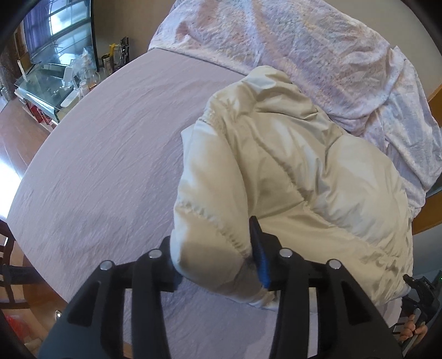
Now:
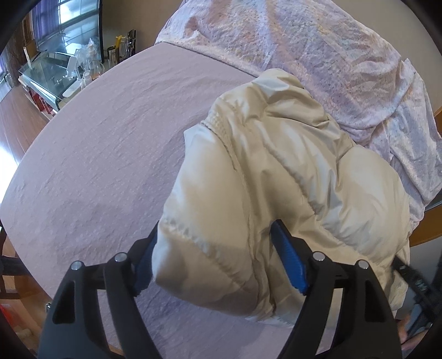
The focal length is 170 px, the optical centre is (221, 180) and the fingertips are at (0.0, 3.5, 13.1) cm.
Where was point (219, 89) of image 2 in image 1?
[211, 90]
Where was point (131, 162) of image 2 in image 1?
[133, 163]
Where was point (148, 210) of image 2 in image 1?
[152, 206]
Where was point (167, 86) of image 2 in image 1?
[162, 90]
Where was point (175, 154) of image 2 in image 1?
[174, 154]
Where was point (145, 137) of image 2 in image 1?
[145, 140]
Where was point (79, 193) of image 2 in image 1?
[86, 195]
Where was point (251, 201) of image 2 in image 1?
[245, 188]
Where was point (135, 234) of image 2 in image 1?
[140, 229]
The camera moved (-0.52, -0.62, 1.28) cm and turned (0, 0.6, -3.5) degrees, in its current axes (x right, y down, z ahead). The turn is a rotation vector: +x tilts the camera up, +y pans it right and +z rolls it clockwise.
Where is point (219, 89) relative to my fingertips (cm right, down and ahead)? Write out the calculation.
In image 1: (211, 90)
Lens distortion: too large to triangulate
Depth by eye ≈ 23.6 cm
Right of the camera ≈ -0.3 cm
Down from the camera ≈ -14.1 cm
From the fingertips = (right, down, depth) - fingertips = (-0.3, -14.1, 23.6) - (0.0, 3.5, 13.1) = (-0.3, -17.6, 10.5) cm
Would closing now pinch that exact spot? no
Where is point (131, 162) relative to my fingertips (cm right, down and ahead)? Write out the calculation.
In image 1: (133, 163)
Lens distortion: too large to triangulate
Depth by eye ≈ 16.5 cm
Right of the camera ≈ -9.7 cm
Down from the camera ≈ -2.0 cm
From the fingertips = (right, down, depth) - fingertips = (-9.7, -2.0, 16.5) - (0.0, 3.5, 13.1) = (-9.7, -5.5, 3.4) cm
Would closing now pinch that exact spot? no
